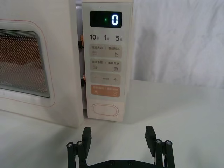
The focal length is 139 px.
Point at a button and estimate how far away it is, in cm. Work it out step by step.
Pixel: (105, 110)
Edge pixels: (92, 108), (118, 111)
Size in pixels = √((118 - 92)² + (111 - 108)²) = 26 px
True size ≈ 5.7 cm
Depth = focal length · true size / size in pixels = 139 · 5.7 / 26 = 30.5 cm
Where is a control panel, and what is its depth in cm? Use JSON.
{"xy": [105, 63], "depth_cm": 25.1}
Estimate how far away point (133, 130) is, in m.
0.304
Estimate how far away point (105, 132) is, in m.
0.293
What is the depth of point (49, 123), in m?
0.310
